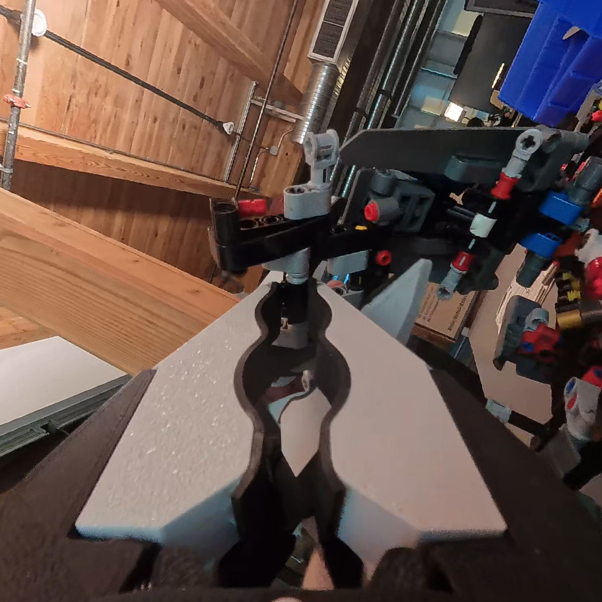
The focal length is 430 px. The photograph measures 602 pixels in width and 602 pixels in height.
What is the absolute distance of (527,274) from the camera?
0.650 feet

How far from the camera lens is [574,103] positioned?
18.03 inches

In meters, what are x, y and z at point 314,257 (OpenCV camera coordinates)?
(0.004, -0.014, 0.145)

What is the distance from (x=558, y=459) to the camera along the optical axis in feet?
0.434

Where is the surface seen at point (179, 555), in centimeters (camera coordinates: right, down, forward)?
(-1.7, 3.5, 5.7)

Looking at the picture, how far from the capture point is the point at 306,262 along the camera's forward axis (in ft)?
0.464

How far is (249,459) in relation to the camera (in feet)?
0.236

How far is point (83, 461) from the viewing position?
70 millimetres

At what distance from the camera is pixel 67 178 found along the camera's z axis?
3.146m

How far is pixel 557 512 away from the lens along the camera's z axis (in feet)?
0.214

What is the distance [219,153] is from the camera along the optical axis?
15.971ft
